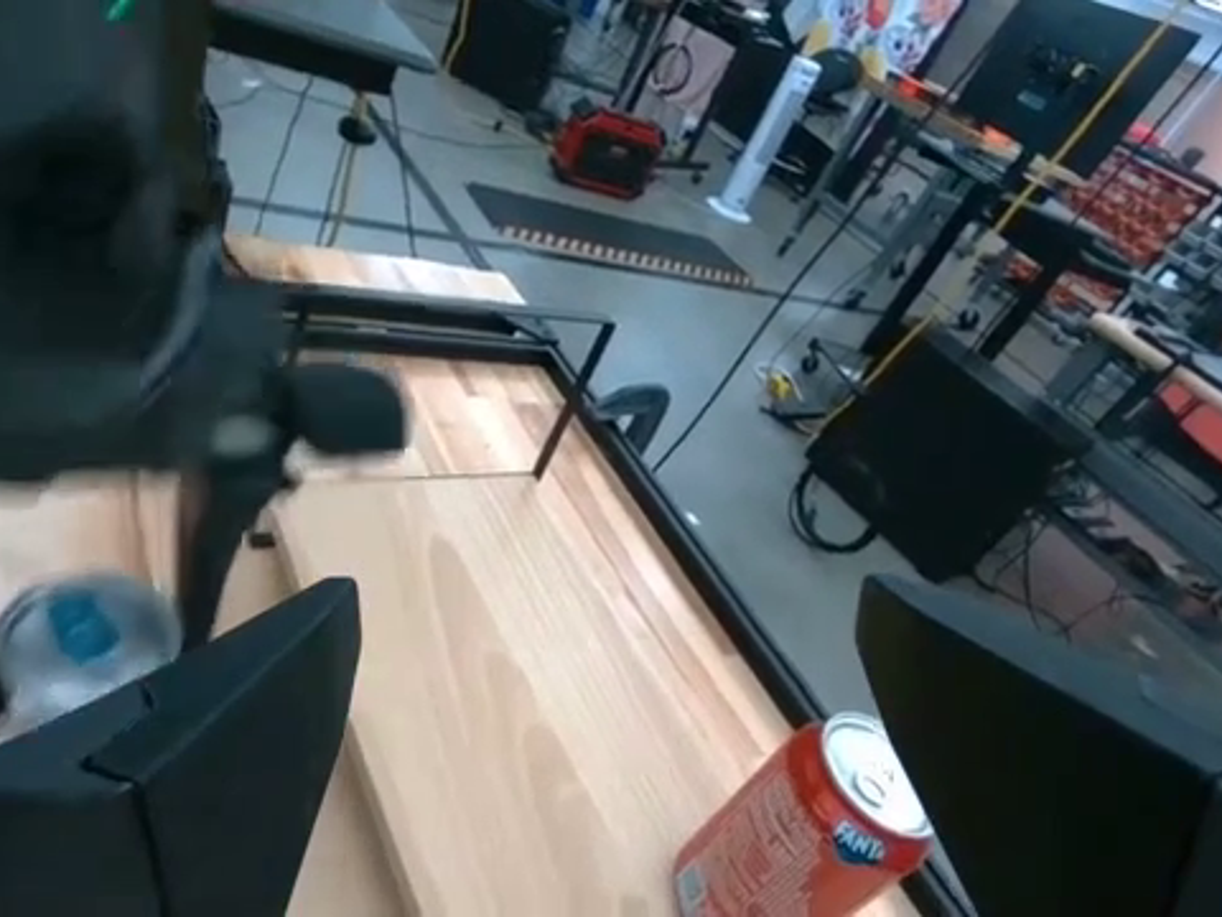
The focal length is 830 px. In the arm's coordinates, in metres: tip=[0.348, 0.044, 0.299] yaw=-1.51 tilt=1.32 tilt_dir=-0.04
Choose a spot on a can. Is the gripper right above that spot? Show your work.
Can: pixel (815, 839)
Where the gripper would land: below the image
Offset right in the image ≈ 0.169 m
Offset up in the image ≈ 0.095 m
Image right, in the arm's axes = (cos(yaw), sin(yaw)) = (cos(-1.51), sin(-1.51)) = (0.061, -0.998)
Image up, in the arm's axes = (-sin(yaw), cos(yaw)) = (0.998, 0.061)
Move = offset right × image right + offset up × image up = 0.169 × (0.061, -0.998) + 0.095 × (0.998, 0.061) = (0.105, -0.163) m
Target = tip + move = (0.348, 0.044) + (0.105, -0.163) = (0.453, -0.119) m
Distance to move = √(0.105² + (-0.163)²) = 0.194 m
Lined up (within 0.02 m)? 0.194 ≥ 0.02, so no
